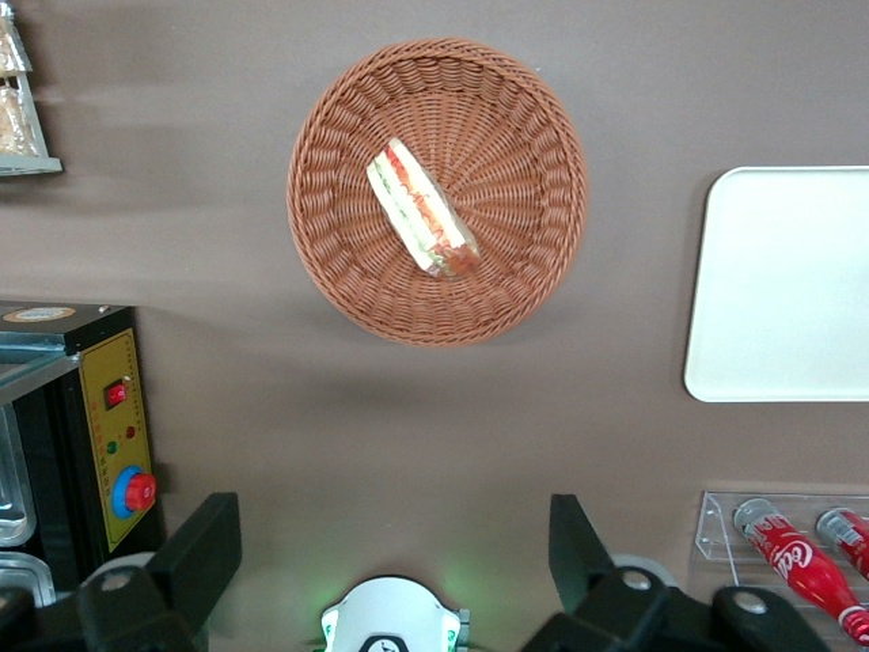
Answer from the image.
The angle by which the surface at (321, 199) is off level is 58 deg.
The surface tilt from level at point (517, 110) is 60 deg.
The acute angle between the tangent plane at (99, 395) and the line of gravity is 1 deg.
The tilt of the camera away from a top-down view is 16 deg.
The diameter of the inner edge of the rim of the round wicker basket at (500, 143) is 27.2 cm.
